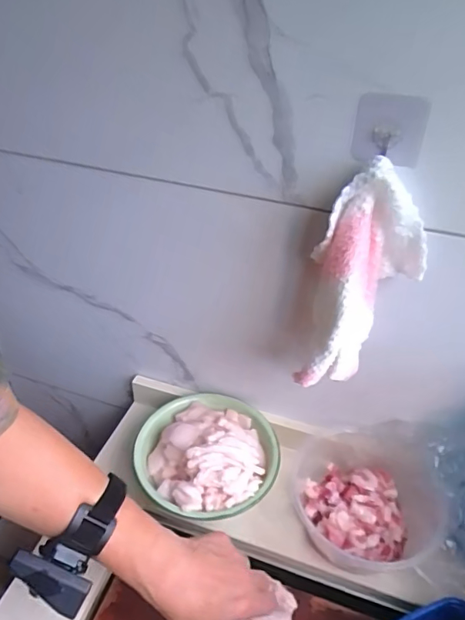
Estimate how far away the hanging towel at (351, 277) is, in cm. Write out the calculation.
Edge pixels: (392, 165), (297, 383)
Actual span ≈ 21.7 cm
Apparent span = √((392 - 297)² + (383 - 165)²) = 238 px
Focal length ≈ 470 px
Depth = focal length · actual span / apparent span = 470 · 21.7 / 238 = 42.9 cm
